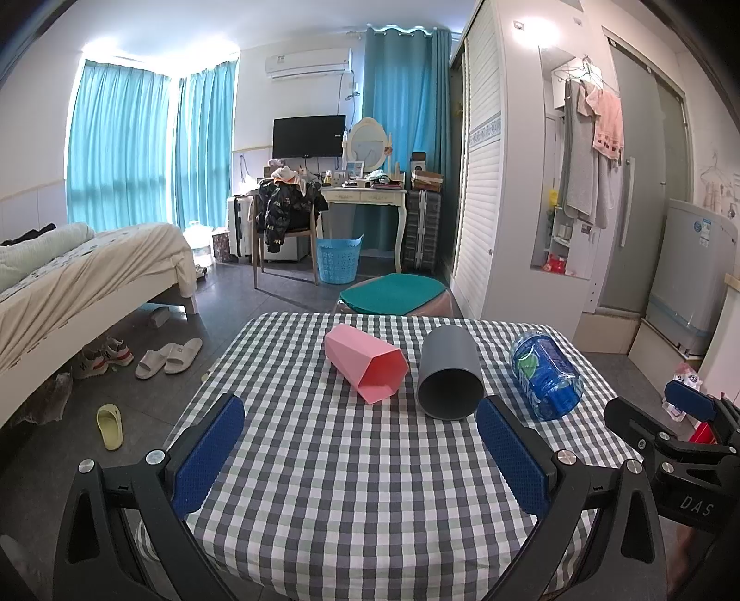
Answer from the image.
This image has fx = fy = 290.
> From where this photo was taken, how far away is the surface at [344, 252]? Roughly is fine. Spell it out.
Two hundred two centimetres.
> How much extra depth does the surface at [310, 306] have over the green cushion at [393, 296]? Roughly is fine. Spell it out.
One hundred five centimetres.
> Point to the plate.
Can't see any plate.
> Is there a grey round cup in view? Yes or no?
Yes.
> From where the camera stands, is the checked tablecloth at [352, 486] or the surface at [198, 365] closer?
The checked tablecloth at [352, 486].
